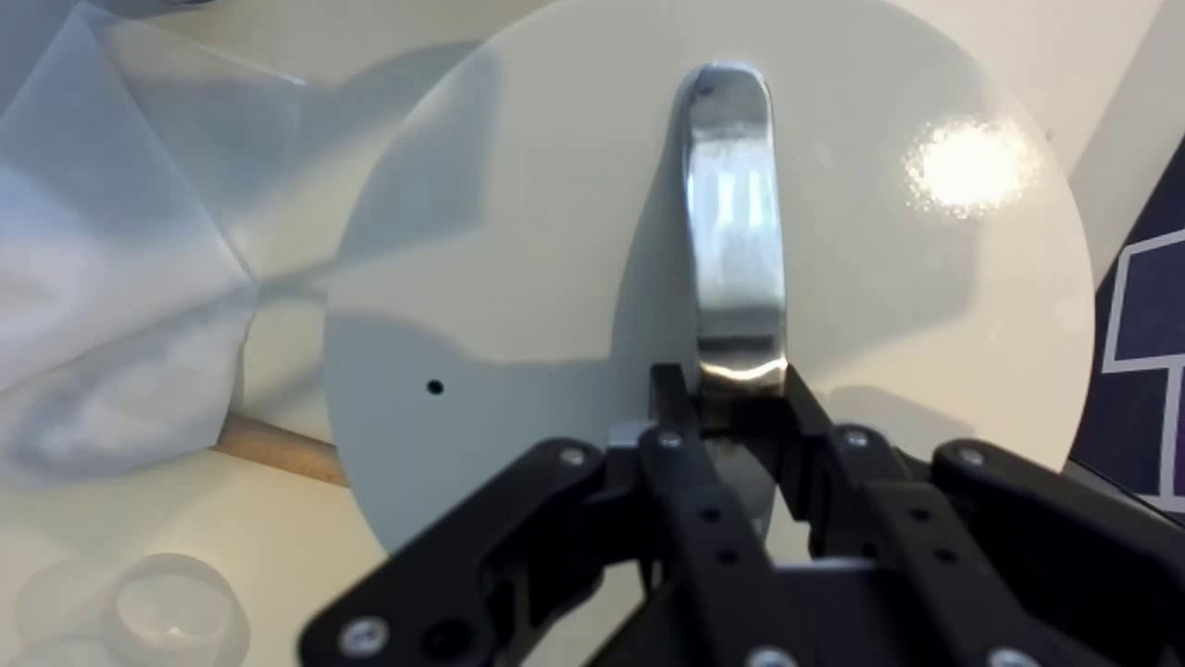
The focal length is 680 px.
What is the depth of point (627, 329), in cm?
18.3
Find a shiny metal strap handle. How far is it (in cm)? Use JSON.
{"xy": [729, 174], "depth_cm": 15.8}
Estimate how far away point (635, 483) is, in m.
0.121
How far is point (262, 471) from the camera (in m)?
0.314
